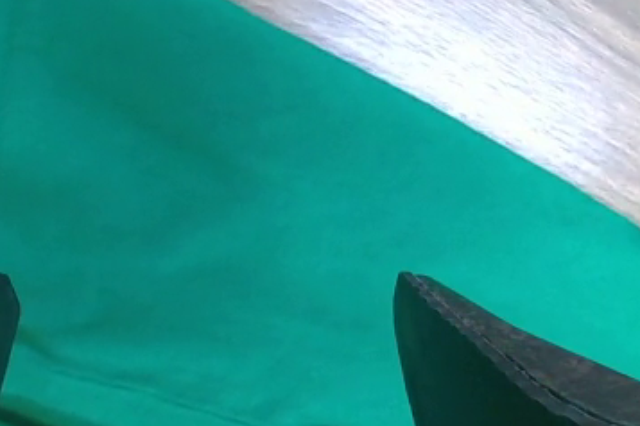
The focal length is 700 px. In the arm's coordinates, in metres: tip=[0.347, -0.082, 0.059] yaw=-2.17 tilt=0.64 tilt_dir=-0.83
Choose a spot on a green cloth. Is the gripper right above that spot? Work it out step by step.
Green cloth: at (203, 197)
Going straight down, the gripper lands at: (181, 227)
Error right in the picture ≈ 0.007 m
Error up in the picture ≈ 0.008 m
Picture right, in the arm's axes = (cos(yaw), sin(yaw)) = (cos(-2.17), sin(-2.17)) = (-0.564, -0.826)
Picture up, in the arm's axes = (-sin(yaw), cos(yaw)) = (0.826, -0.564)
Move = error right × picture right + error up × picture up = 0.007 × (-0.564, -0.826) + 0.008 × (0.826, -0.564) = (0.003, -0.010) m
Goal = tip + move = (0.347, -0.082) + (0.003, -0.010) = (0.350, -0.092) m
Length of the move = √(0.003² + (-0.010)²) = 0.010 m
Lined up (within 0.02 m)? 0.010 < 0.02, so yes
